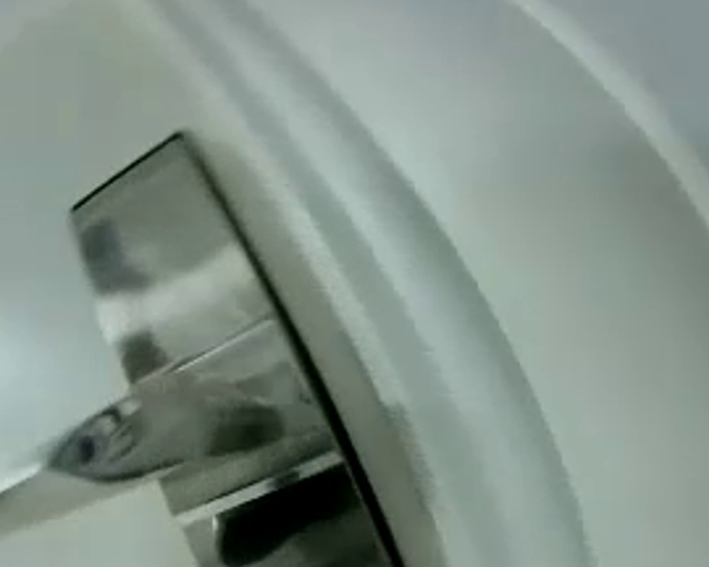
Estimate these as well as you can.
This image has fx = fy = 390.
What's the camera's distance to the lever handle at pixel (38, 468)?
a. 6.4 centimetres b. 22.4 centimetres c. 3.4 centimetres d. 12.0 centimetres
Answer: a.
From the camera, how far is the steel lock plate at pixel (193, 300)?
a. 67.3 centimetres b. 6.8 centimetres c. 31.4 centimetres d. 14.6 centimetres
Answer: d.
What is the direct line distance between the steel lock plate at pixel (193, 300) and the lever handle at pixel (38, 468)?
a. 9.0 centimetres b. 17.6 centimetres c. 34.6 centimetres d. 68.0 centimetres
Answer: a.
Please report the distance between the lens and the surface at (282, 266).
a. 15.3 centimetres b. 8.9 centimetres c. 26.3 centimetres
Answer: a.
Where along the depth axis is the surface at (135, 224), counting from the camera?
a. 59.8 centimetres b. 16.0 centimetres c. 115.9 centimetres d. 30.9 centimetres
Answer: b.
